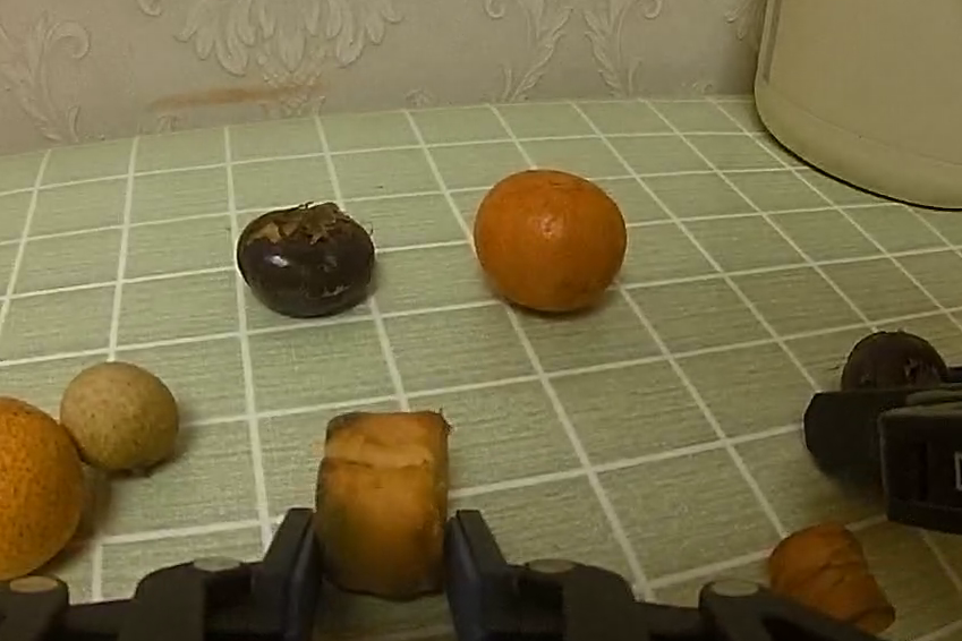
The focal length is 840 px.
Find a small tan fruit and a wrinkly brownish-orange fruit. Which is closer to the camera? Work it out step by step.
Small tan fruit: at (119, 412), depth ≈ 18.0 cm
Wrinkly brownish-orange fruit: at (386, 507), depth ≈ 14.0 cm
Compare the depths: 14.0 < 18.0
Closer to the camera: wrinkly brownish-orange fruit
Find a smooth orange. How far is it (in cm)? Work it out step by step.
Position in the image: (548, 238)
Edges: (474, 242), (627, 242)
Apparent span = 627 - 474 = 153 px
True span ≈ 4.3 cm
Distance = focal length · true span / apparent span = 840 · 4.3 / 153 = 23.6 cm
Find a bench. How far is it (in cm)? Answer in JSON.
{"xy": [748, 195], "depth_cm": 30.5}
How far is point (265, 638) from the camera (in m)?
0.101
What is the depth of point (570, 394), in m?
0.216
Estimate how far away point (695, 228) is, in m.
0.285
